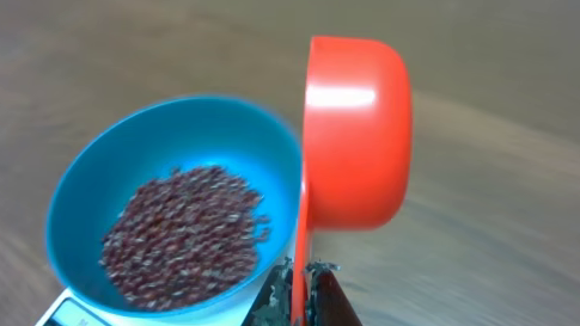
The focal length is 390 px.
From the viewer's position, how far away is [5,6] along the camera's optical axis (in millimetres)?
635

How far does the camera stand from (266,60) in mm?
507

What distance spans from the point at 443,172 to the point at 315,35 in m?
0.241

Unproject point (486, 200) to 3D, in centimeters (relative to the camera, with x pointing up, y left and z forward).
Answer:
(-3.5, -18.4, 35.5)

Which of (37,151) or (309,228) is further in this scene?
(37,151)

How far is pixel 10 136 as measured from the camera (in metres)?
0.449

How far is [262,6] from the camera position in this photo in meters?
0.512

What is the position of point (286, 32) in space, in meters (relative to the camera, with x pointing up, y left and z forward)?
(0.177, 0.004, 0.522)

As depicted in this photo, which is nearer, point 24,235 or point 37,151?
point 24,235

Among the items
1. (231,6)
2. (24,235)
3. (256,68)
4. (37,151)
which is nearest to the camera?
(24,235)

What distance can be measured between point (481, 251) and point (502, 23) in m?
0.212

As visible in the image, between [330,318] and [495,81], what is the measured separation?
0.406 metres

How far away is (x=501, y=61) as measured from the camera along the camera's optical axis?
0.375m

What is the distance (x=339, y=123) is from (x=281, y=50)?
44.5 cm

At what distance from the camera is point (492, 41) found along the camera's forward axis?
366 mm

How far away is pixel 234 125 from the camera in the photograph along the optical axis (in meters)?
0.320

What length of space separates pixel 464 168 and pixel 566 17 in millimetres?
160

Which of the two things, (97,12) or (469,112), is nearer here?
(469,112)

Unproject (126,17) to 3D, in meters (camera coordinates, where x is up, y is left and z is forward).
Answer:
(0.223, 0.249, 0.594)

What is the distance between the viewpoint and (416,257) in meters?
0.326

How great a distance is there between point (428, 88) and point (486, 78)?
6.9cm

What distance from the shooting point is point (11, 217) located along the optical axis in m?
0.380

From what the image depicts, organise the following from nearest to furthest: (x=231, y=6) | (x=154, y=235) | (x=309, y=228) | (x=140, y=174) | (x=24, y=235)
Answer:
(x=309, y=228)
(x=154, y=235)
(x=140, y=174)
(x=24, y=235)
(x=231, y=6)
